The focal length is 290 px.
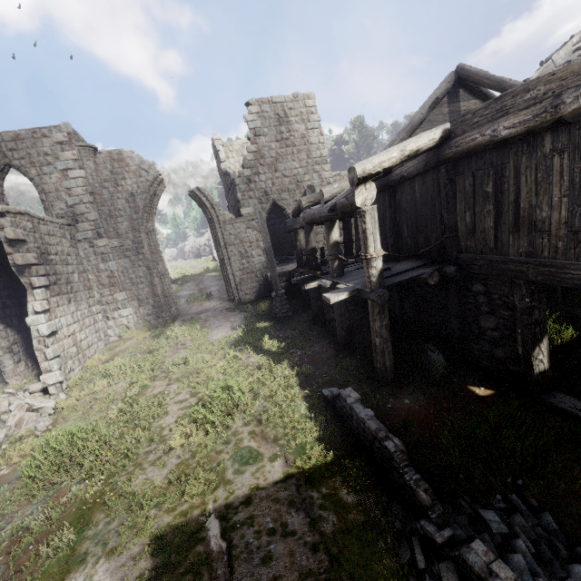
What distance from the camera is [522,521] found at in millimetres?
3523

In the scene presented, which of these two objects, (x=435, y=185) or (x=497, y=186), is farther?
(x=435, y=185)

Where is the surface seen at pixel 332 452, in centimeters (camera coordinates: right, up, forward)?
(78, -301, 540)

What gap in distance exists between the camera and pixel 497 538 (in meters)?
3.31

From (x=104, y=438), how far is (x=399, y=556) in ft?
22.0

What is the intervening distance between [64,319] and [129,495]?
8.98m

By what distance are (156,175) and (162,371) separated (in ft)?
34.9

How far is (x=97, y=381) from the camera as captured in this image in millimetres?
10133

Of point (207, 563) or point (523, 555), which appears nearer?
point (523, 555)

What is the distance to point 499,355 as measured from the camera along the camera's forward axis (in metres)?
6.18

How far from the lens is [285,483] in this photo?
15.8 feet

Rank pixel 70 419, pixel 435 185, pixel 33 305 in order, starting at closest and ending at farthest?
pixel 435 185, pixel 70 419, pixel 33 305

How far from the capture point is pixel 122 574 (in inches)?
157

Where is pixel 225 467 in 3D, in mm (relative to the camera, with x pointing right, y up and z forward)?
(-1218, -3314, 5453)

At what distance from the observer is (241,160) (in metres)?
21.9

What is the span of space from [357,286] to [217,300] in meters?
12.9

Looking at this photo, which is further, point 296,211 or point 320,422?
point 296,211

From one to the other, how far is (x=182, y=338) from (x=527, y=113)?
40.8 feet

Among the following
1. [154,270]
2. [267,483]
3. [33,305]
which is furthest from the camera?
[154,270]

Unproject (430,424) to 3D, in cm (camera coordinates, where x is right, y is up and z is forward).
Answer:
(269, -256, 556)

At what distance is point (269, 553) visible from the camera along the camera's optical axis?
12.5ft

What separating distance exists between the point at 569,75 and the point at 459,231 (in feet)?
9.82

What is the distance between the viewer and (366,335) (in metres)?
9.75
